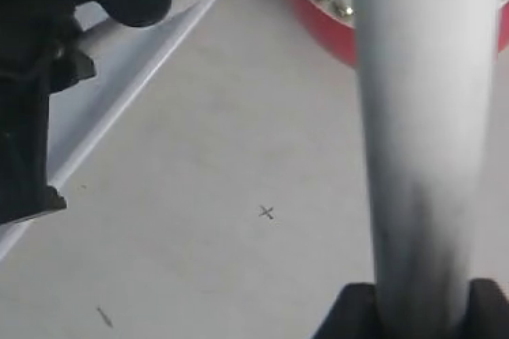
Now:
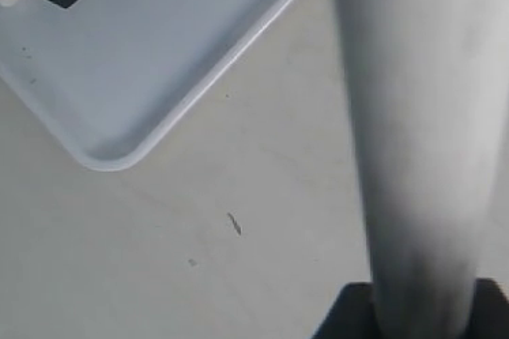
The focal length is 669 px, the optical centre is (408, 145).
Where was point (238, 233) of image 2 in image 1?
[109, 327]
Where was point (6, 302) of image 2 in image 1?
out of view
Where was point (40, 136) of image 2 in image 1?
out of view
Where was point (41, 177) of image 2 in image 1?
out of view
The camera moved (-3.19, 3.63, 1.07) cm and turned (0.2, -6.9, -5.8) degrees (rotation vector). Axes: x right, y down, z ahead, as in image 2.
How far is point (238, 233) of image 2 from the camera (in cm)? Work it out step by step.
In image 1: (109, 327)
Lens distortion: small
With the camera's turn undone = (109, 327) rotated by (-0.2, 6.9, 5.8) degrees = (185, 295)
Parallax in y = 295 - 233 = 62 px
Pixels from centre = 295 - 145 = 150 px
Depth = (focal length · move down - pixels from centre · move ahead) / parallax = (669 · 3.63 - 150 · 1.07) / 62 = (2428.47 - 160.5) / 62 = 2267.97 / 62 = 36.6 cm
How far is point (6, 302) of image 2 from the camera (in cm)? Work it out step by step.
In image 1: out of view, so can't triangulate
Estimated depth ≈ 39.0 cm
